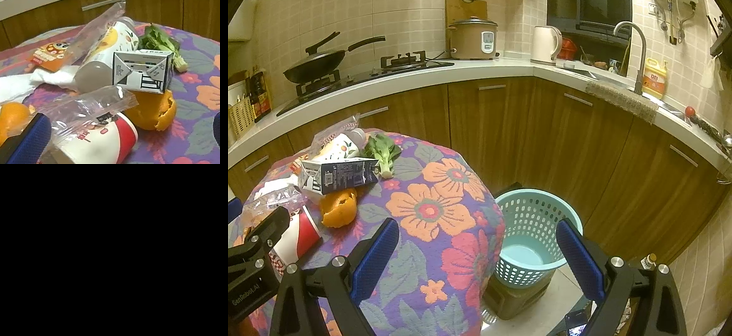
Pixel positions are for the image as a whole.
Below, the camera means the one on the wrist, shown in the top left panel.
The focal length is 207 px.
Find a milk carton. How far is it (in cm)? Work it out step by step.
Location: (143, 71)
Opposite edges: (139, 91), (143, 50)
Size in the image = sqrt((143 - 139)^2 + (91 - 50)^2) = 41 px
Physical size: about 4.1 cm
Depth = focal length * physical size / size in the image = 207 * 4.1 / 41 = 20.7 cm
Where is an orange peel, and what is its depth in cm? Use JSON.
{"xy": [153, 110], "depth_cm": 21.5}
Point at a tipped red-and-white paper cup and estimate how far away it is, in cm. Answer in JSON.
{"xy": [96, 147], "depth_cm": 16.7}
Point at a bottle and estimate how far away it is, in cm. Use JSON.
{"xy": [106, 51], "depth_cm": 26.4}
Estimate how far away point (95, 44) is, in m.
0.30
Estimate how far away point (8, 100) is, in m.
0.28
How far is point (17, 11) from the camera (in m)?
0.47
